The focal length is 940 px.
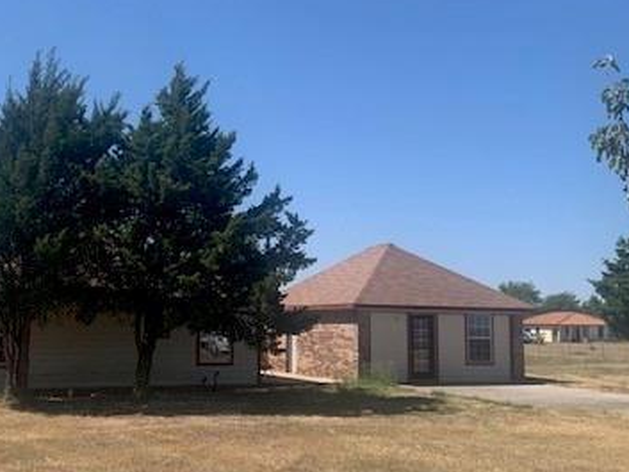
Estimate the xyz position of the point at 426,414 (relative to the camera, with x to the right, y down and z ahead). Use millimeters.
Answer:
(2232, 3565, 18968)

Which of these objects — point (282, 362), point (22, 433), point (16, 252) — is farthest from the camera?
point (282, 362)

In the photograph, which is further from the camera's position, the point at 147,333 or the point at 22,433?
the point at 147,333

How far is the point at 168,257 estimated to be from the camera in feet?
61.4

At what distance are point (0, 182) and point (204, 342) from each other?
29.0 feet

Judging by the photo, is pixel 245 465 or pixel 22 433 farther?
pixel 22 433

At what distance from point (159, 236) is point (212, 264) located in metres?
1.40

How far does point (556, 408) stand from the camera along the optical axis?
21.2 meters

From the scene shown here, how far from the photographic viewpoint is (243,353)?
1014 inches

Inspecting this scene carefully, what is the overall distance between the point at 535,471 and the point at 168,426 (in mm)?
6564

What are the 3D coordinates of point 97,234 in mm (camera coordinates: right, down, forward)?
(-4309, -36, 18381)

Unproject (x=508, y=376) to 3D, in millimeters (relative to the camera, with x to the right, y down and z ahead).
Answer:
(6264, 4564, 30933)

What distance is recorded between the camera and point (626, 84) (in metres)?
6.04

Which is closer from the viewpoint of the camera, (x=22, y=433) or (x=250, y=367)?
(x=22, y=433)

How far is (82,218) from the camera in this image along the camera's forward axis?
18934mm

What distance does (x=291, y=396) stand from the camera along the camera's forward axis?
22385mm

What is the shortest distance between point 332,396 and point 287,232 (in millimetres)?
4723

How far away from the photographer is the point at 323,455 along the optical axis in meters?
12.7

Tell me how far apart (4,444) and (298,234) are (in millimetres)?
8860

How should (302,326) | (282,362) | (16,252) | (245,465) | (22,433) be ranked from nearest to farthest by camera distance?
(245,465), (22,433), (16,252), (302,326), (282,362)

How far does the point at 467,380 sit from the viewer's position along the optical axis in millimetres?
29904

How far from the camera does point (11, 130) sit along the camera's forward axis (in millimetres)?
18910

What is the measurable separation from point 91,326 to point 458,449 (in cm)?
1218
